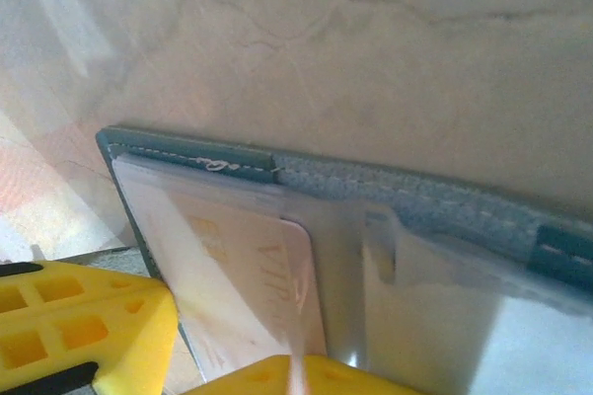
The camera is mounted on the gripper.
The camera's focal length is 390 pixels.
Please report the left/right offset of the card holder near 405,193 from the gripper.
=> 1.6 cm to the right
Please report the left/right offset of the credit card near 242,276 from the gripper.
=> 1.3 cm to the left
How far does the TCP still need to travel forward to reach the level of the credit card near 242,276?
=> 0.6 cm
